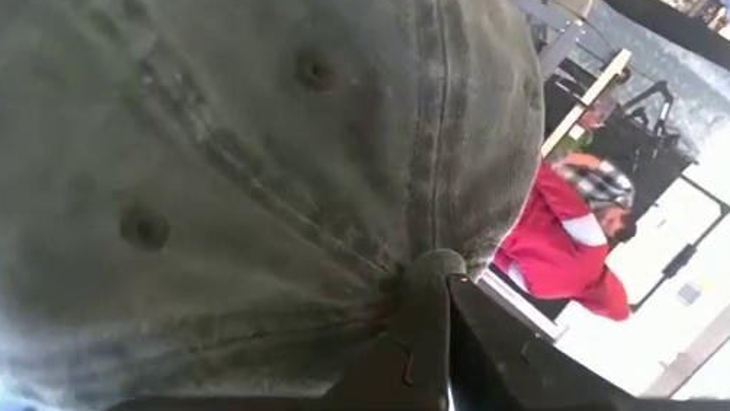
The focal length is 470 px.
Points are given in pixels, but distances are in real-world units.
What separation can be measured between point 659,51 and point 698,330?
2053mm

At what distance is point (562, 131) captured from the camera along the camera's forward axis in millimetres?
2739

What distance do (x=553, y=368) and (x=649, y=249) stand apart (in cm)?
379.8

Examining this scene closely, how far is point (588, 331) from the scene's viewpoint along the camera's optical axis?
362.5 centimetres

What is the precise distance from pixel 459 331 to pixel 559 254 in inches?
83.85

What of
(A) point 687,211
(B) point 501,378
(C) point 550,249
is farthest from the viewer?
(A) point 687,211

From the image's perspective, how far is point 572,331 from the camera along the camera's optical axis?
3.693 m

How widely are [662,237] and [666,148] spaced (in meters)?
0.630

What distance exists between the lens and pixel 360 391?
57 millimetres

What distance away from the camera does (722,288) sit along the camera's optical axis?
3237 mm

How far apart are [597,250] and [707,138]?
1956 millimetres

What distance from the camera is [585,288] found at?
6.818 feet

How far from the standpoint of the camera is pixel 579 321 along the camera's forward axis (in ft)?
11.969

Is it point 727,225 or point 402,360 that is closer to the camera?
point 402,360

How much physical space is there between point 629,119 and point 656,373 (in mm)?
1965

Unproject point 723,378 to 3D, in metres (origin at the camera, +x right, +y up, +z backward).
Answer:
(2.357, -1.135, -2.915)

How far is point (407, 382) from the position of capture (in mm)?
59

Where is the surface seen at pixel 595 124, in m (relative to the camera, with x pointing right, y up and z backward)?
(1.476, 0.519, -2.939)

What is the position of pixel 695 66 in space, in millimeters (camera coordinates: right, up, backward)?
(2312, 974, -3169)

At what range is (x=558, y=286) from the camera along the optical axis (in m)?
2.075

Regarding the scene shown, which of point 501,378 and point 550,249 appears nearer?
point 501,378

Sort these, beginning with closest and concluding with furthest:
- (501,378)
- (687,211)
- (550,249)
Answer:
(501,378)
(550,249)
(687,211)
